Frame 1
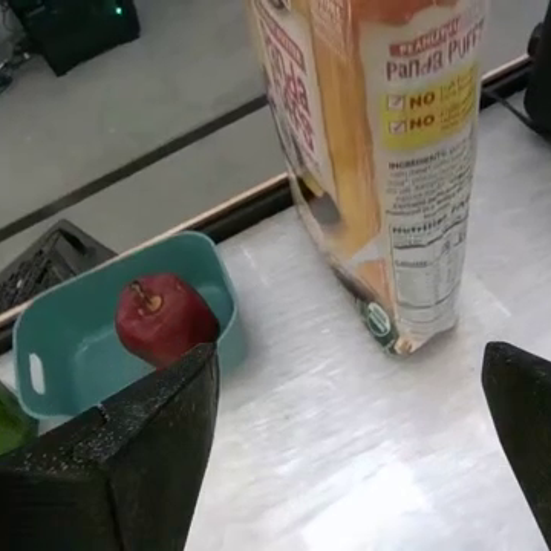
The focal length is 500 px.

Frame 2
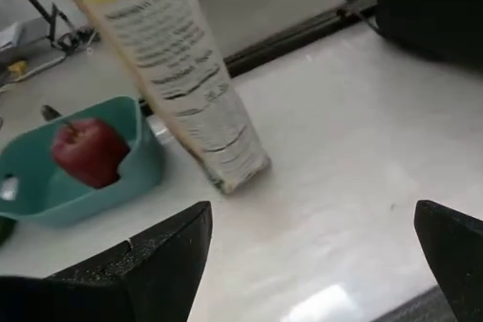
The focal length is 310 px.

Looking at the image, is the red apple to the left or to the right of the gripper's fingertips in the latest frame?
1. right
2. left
2.
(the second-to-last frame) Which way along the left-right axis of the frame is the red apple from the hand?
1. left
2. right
1.
